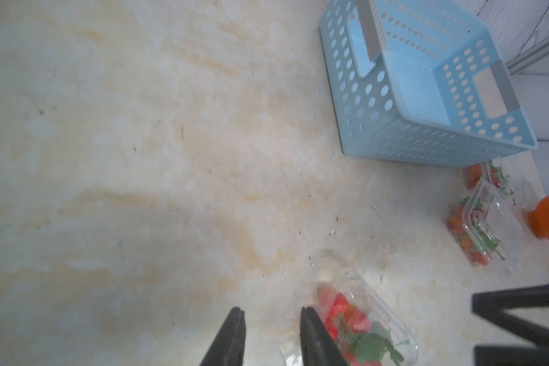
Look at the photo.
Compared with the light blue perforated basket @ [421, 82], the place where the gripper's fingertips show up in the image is lower.
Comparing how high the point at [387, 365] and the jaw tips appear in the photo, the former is lower.
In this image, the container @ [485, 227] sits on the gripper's right.
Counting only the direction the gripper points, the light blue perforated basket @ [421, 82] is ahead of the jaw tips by 33.5 centimetres.
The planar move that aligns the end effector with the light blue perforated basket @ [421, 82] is 27.1 centimetres to the right and 8.4 centimetres up.
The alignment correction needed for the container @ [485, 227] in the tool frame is 32.7 centimetres to the right and 9.3 centimetres down.
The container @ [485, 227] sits 30.6 centimetres from the camera.
